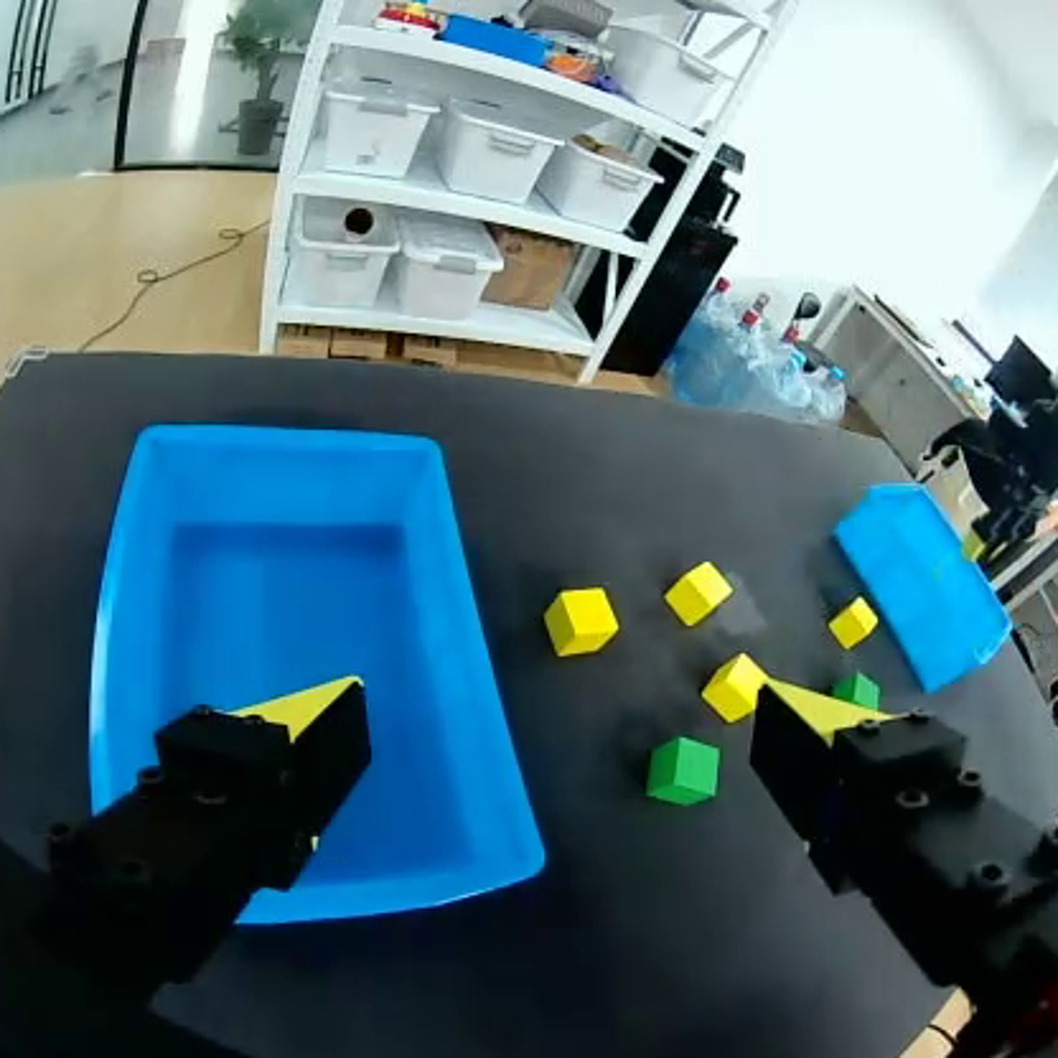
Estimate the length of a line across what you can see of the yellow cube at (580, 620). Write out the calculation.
Real span ≈ 3.8 cm
Edges: (551, 630), (611, 610)
Apparent span = sqrt((611 - 551)^2 + (630 - 610)^2) = 63 px
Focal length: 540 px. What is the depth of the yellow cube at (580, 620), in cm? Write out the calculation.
Distance = focal length * real span / apparent span = 540 * 3.8 / 63 = 32.6 cm
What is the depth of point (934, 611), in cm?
42.7
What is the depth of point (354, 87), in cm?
105.6
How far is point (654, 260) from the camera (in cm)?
159.4
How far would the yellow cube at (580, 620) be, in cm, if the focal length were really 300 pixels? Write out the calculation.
Distance = focal length * real span / apparent span = 300 * 3.8 / 63 = 18.1 cm
